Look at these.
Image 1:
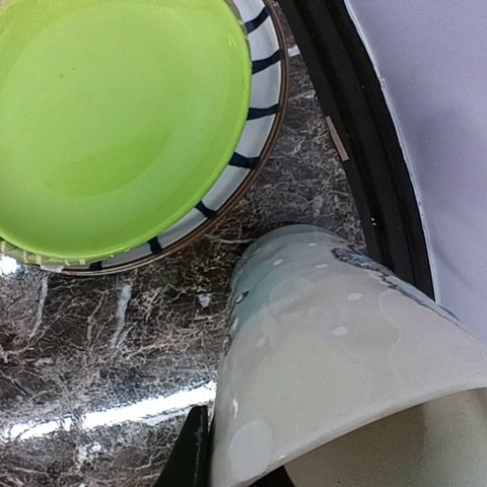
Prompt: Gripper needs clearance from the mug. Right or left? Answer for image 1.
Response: Left.

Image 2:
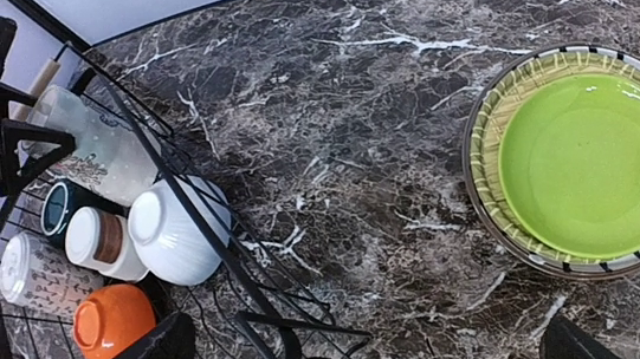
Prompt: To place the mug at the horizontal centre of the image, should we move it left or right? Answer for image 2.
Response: Right.

